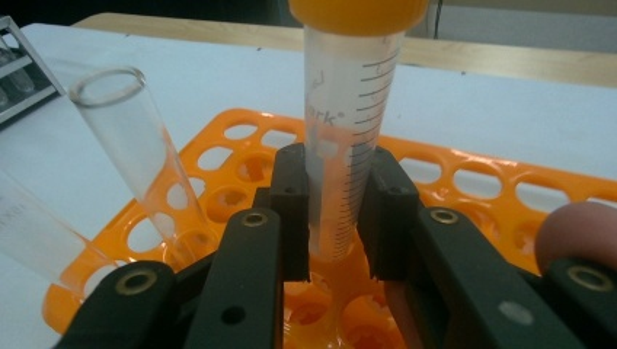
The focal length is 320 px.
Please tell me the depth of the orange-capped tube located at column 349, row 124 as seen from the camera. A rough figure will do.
6 centimeters.
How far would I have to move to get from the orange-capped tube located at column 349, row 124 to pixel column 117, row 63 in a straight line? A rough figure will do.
38 centimeters.
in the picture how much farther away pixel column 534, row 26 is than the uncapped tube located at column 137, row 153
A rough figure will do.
166 centimeters.
